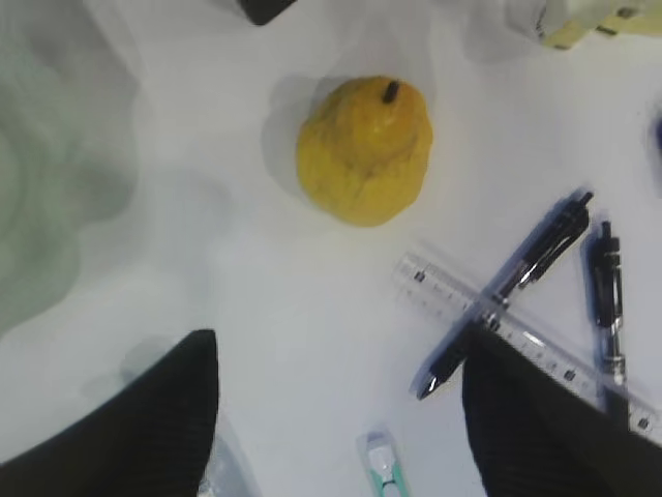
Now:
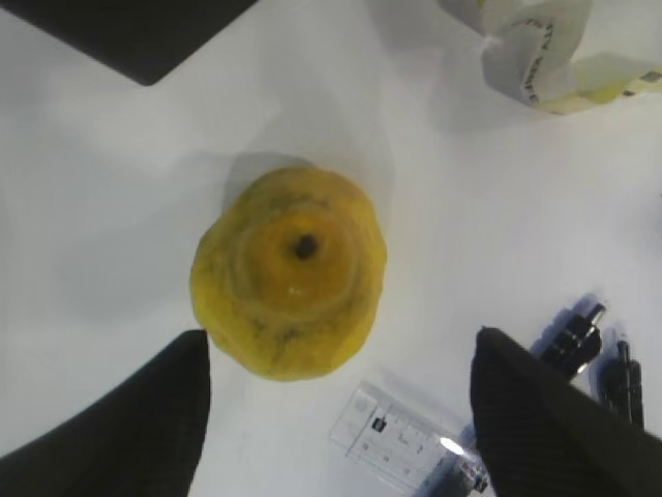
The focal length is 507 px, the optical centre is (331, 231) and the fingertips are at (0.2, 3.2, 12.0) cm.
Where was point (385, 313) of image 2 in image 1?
[427, 194]
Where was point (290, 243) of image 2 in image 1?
[379, 93]
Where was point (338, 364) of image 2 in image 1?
[396, 212]
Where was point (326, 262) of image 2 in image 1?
[401, 106]
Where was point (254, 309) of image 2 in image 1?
[347, 150]
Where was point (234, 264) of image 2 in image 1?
[336, 120]
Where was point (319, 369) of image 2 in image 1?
[384, 209]
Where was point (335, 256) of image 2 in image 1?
[408, 101]
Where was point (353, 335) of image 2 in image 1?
[408, 187]
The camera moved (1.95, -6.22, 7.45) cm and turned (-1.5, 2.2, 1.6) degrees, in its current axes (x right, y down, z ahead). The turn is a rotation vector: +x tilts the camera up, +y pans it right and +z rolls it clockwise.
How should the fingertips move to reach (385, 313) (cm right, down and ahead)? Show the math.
Match in image 1: (427, 194)
Lens distortion: small
Without the rotation = (427, 194) rotated by (1.5, -2.2, -1.6) degrees = (406, 179)
Shift in y = 179 - 313 = -134 px
Pixels from centre = 179 - 231 = -52 px
Depth = (focal length * move down - pixels from centre * move ahead) / shift = (507 * (-6.22) - (-52) * 7.45) / (-134) = (-3153.54 - (-387.4)) / (-134) = -2766.14 / (-134) = 20.6 cm
Right of the camera = (x - centre x) * depth / focal length = (385 - 331) * 20.6 / 507 = 2.2 cm
Down from the camera = (y - centre y) * depth / focal length = (313 - 231) * 20.6 / 507 = 3.3 cm
From the fingertips = (right, down, depth) - fingertips = (2.2, 3.3, 20.6) - (0.2, 3.2, 12.0) = (2.0, 0.1, 8.6) cm
Between the fingers? no
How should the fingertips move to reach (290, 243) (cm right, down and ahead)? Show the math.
Match in image 1: (379, 93)
Lens distortion: small
Without the rotation = (379, 93) rotated by (1.5, -2.2, -1.6) degrees = (356, 78)
Shift in y = 78 - 243 = -165 px
Pixels from centre = 78 - 231 = -153 px
Depth = (focal length * move down - pixels from centre * move ahead) / shift = (507 * (-6.22) - (-153) * 7.45) / (-165) = (-3153.54 - (-1139.85)) / (-165) = -2013.69 / (-165) = 12.2 cm
Right of the camera = (x - centre x) * depth / focal length = (290 - 331) * 12.2 / 507 = -1.0 cm
Down from the camera = (y - centre y) * depth / focal length = (243 - 231) * 12.2 / 507 = 0.3 cm
From the fingertips = (right, down, depth) - fingertips = (-1.0, 0.3, 12.2) - (0.2, 3.2, 12.0) = (-1.2, -2.9, 0.2) cm
Between the fingers? no
